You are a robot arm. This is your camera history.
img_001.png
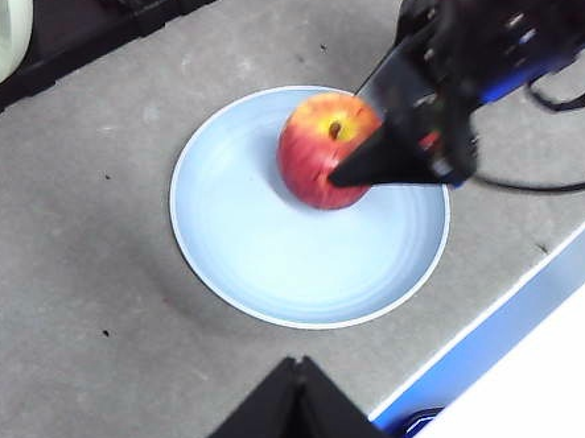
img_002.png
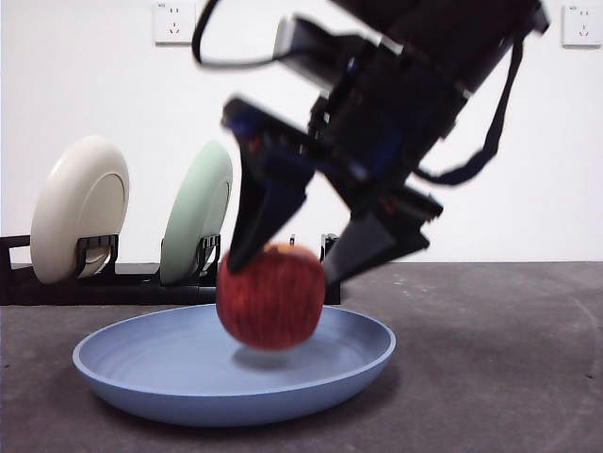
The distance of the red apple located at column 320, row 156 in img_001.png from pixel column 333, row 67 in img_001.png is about 14 cm.
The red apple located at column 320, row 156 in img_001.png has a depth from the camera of 40 cm.
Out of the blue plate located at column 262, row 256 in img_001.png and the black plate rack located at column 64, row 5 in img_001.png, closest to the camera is the blue plate.
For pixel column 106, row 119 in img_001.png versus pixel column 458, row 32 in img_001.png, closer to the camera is pixel column 458, row 32 in img_001.png.
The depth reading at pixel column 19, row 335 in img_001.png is 39 cm.
